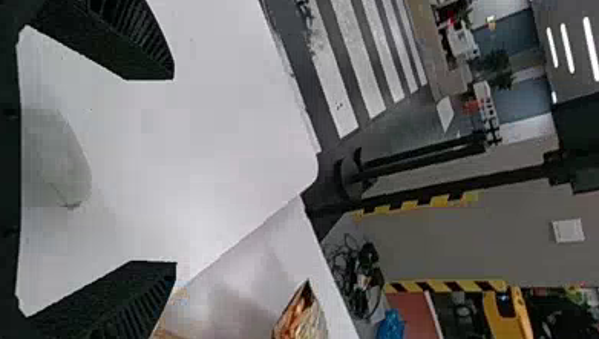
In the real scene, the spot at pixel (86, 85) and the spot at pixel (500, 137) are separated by 15238 mm, point to point.
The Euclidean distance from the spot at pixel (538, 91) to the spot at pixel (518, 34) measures 2261 mm.
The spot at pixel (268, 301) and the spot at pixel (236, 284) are 70 mm apart.
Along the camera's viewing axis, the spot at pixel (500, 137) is 13115 mm out.
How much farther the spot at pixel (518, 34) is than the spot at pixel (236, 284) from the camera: 11794 mm.
